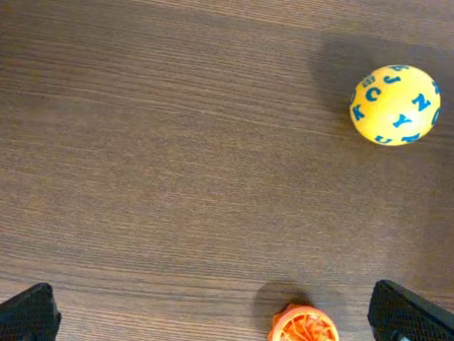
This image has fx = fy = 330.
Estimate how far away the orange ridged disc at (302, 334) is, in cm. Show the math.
True size: about 5.2 cm
Edges: (269, 334), (337, 334)
Size in the image = 337 - 269 = 68 px
Distance = focal length * true size / size in the image = 330 * 5.2 / 68 = 25.2 cm
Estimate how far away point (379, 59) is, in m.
0.318
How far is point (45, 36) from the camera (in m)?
0.304
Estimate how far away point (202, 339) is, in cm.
27.1
